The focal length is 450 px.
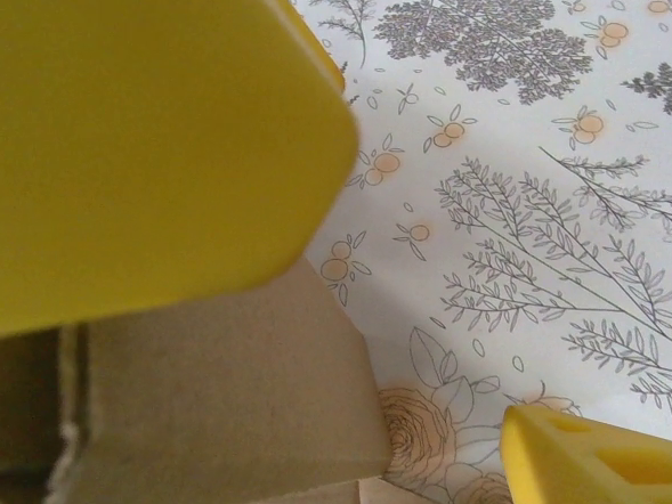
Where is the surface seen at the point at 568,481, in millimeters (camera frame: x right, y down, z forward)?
(37, 36, 69)

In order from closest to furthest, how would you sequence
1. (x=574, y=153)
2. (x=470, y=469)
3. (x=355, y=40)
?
(x=470, y=469) → (x=574, y=153) → (x=355, y=40)

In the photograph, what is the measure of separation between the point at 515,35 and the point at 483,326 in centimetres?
16.2

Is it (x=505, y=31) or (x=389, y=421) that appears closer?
(x=389, y=421)

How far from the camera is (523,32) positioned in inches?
9.38

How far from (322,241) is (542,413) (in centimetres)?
14.2

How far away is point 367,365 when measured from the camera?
0.572 ft

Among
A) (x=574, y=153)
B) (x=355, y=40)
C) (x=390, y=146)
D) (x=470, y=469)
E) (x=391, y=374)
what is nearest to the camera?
(x=470, y=469)

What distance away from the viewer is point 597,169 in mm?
196

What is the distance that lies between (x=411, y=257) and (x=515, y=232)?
46 millimetres

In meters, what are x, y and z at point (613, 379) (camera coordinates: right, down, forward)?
(0.101, 0.047, 0.160)

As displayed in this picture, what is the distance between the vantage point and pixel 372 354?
186 mm

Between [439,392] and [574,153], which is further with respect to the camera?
[574,153]

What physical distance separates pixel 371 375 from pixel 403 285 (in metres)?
0.042

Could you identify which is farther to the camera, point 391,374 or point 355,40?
point 355,40

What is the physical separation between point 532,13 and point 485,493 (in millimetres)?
239

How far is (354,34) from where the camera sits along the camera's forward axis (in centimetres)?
26.9

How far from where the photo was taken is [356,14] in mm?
276

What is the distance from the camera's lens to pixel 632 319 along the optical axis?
0.167 metres

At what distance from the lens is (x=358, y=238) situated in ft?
0.689

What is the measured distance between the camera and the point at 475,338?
0.584 feet

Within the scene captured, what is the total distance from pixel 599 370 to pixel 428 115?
0.464 ft

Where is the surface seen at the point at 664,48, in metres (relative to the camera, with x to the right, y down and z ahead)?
(0.158, -0.098, 0.213)
